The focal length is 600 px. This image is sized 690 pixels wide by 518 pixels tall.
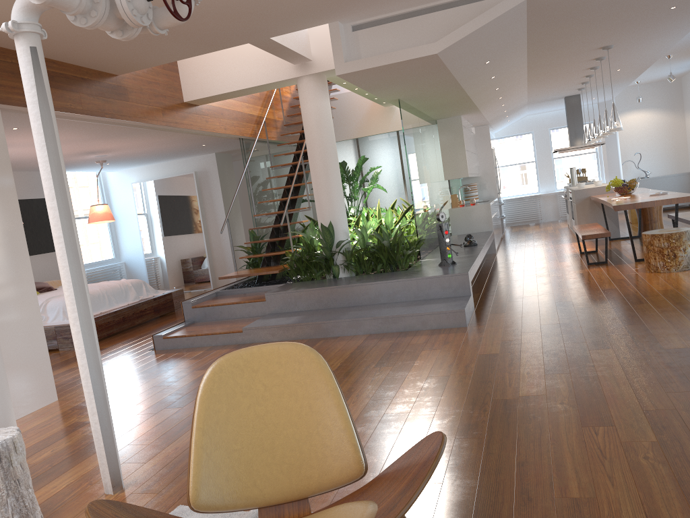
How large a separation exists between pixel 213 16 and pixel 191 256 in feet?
21.7

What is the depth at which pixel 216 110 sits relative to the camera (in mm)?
7550

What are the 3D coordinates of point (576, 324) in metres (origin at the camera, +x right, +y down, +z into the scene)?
(1.78, 0.50, 4.59)

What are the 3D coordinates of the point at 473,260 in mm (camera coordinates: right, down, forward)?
(1359, 18, 6329)

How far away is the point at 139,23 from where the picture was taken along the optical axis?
281 centimetres

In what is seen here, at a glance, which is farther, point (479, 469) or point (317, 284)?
point (317, 284)

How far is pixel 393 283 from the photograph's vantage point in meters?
5.78

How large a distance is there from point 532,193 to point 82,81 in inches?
446

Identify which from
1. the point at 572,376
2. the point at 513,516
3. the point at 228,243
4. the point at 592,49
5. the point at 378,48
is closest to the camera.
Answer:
the point at 513,516

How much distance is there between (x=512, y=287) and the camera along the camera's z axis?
21.3 feet

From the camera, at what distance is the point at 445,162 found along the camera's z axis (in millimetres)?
9732

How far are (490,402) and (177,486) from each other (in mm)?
1658

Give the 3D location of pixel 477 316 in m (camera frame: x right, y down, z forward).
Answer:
(1.18, 0.52, 5.35)

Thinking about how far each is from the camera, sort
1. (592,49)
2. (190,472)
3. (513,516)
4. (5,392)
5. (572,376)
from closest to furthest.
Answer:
(190,472) < (513,516) < (5,392) < (572,376) < (592,49)

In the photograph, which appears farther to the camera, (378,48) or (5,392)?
(378,48)

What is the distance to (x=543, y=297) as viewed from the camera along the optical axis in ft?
18.9

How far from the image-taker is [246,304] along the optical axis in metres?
6.27

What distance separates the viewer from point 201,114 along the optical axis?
23.6ft

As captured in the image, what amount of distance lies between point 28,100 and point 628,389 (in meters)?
3.23

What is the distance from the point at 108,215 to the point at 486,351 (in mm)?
5859

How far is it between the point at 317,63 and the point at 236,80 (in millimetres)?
953

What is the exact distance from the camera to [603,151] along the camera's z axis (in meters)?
13.6

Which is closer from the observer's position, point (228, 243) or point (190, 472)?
point (190, 472)
